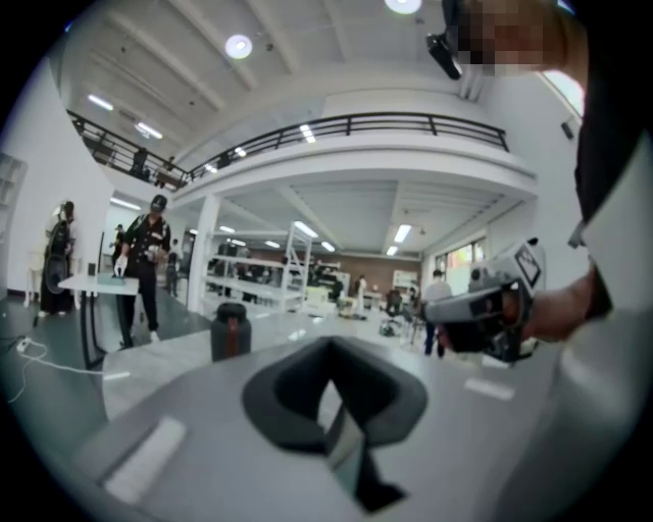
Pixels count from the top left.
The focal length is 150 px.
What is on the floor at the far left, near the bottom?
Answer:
A white cable
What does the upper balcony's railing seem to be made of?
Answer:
The railing seems to be made of dark metal.
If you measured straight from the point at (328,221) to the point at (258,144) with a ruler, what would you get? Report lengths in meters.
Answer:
2.57
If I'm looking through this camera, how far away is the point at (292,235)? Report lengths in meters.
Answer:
1.88
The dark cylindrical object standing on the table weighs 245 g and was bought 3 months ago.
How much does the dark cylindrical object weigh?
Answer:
245 g
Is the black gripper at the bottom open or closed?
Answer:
The gripper's jaws look closed, with their tips meeting or nearly meeting.
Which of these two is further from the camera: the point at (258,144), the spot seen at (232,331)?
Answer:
point at (258,144)
